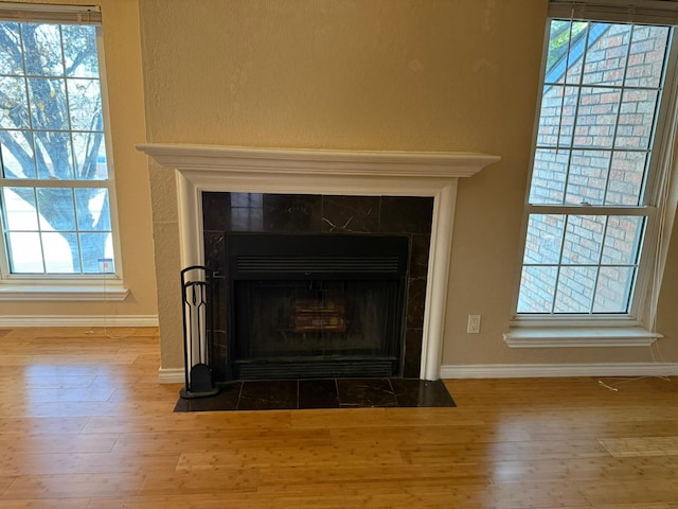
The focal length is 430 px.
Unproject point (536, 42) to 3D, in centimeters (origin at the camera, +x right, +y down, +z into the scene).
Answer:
(100, -107, 215)

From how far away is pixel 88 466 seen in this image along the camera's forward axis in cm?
180

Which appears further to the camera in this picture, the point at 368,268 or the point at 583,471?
the point at 368,268

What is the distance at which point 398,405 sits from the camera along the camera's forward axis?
229 centimetres

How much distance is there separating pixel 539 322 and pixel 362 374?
45.2 inches

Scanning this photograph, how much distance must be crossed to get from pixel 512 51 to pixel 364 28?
0.76 meters

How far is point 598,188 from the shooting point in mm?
2510

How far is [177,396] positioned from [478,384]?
1717mm

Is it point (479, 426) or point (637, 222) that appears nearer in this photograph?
point (479, 426)

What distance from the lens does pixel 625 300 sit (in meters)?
2.70

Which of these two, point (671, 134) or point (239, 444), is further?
point (671, 134)

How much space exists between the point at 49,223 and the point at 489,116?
2.98 metres

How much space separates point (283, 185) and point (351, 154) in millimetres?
381

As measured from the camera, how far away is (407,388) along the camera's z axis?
8.04 ft

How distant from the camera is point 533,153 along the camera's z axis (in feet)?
7.88

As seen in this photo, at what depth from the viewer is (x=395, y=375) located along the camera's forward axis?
2547mm

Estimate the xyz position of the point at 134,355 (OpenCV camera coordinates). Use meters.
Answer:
(-1.31, 0.65, 2.72)

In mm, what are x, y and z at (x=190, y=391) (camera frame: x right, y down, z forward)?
(-804, 741, 2303)

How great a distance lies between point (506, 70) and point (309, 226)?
129cm

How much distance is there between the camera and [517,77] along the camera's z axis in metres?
2.19

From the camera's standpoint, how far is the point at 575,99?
2.38m
